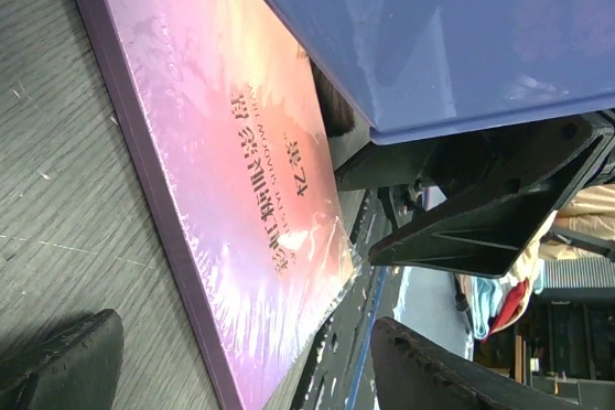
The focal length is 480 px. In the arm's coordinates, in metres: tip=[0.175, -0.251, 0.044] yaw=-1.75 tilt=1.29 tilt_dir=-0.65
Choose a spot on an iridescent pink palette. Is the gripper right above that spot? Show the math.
Iridescent pink palette: at (203, 61)
Where the gripper would land: (154, 326)
Gap right in the picture ≈ 0.004 m
Gap up in the picture ≈ 0.100 m
Picture right, in the arm's axes = (cos(yaw), sin(yaw)) = (cos(-1.75), sin(-1.75)) = (-0.178, -0.984)
Picture up, in the arm's axes = (-sin(yaw), cos(yaw)) = (0.984, -0.178)
Move = gap right × picture right + gap up × picture up = 0.004 × (-0.178, -0.984) + 0.100 × (0.984, -0.178) = (0.098, -0.022) m
Goal = tip + move = (0.175, -0.251) + (0.098, -0.022) = (0.273, -0.273) m
Length of the move = √(0.098² + (-0.022)²) = 0.100 m
Lined up (within 0.02 m)? 0.100 ≥ 0.02, so no
